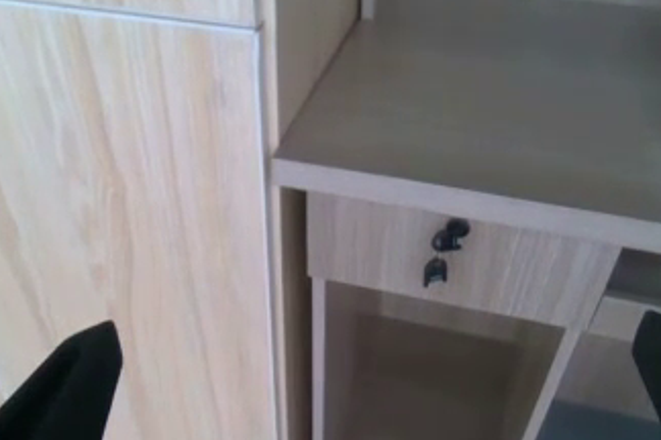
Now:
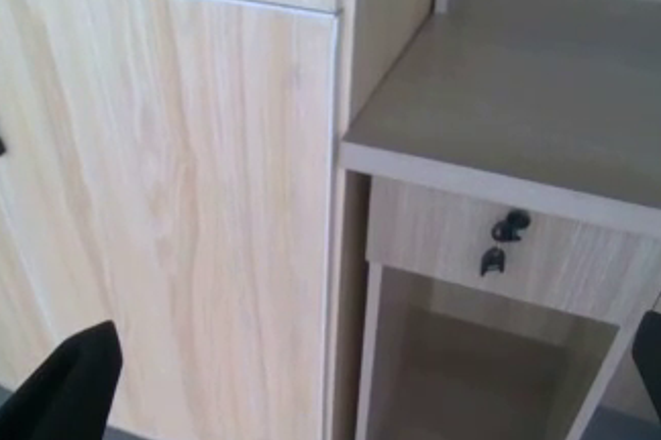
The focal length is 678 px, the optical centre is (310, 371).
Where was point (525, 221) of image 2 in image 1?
[464, 229]
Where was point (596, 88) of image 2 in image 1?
[526, 90]
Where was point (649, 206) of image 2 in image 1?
[585, 209]
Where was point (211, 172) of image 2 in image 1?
[141, 195]
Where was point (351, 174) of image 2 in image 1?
[286, 190]
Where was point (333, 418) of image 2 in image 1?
[288, 435]
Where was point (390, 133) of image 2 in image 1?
[323, 146]
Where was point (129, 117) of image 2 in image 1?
[50, 142]
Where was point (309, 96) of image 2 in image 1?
[235, 114]
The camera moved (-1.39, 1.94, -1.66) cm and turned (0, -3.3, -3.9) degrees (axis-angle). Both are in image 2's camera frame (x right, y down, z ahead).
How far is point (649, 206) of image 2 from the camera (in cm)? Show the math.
Same point in image 1: (585, 209)
Lens distortion: small
Without the rotation = (585, 209) rotated by (0, 3.3, 3.9) degrees = (642, 226)
Parallax in y = 226 - 206 = 20 px
Pixels from centre = 226 - 371 = -145 px
Depth = (focal length * move down - pixels from centre * move ahead) / parallax = (678 * 1.94 - (-145) * (-1.66)) / 20 = (1315.32 - 240.7) / 20 = 1074.62 / 20 = 53.7 cm
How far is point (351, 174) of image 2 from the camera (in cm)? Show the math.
Same point in image 1: (286, 190)
Lens distortion: small
Without the rotation = (286, 190) rotated by (0, 3.3, 3.9) degrees = (337, 190)
Parallax in y = 190 - 174 = 16 px
Pixels from centre = 190 - 371 = -181 px
Depth = (focal length * move down - pixels from centre * move ahead) / parallax = (678 * 1.94 - (-181) * (-1.66)) / 16 = (1315.32 - 300.46) / 16 = 1014.86 / 16 = 63.4 cm
